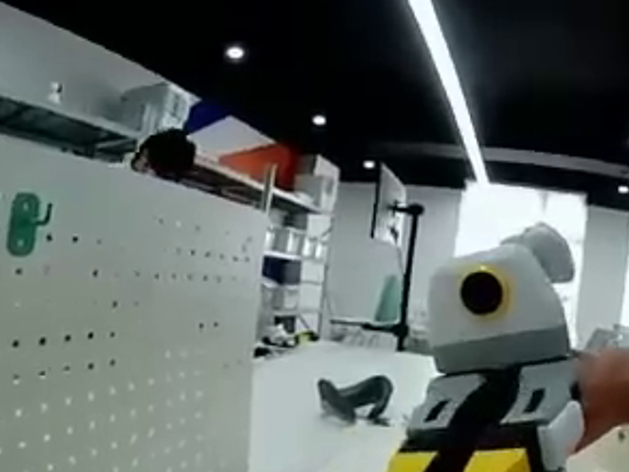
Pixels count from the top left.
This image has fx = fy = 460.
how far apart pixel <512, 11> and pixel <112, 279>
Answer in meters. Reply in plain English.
About 3.14 metres.

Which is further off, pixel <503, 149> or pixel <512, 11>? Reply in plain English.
Pixel <503, 149> is farther.

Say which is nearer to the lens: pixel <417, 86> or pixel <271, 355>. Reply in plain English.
Pixel <271, 355> is the nearer one.

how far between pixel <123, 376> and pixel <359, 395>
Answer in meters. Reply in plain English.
Close to 0.70 metres.

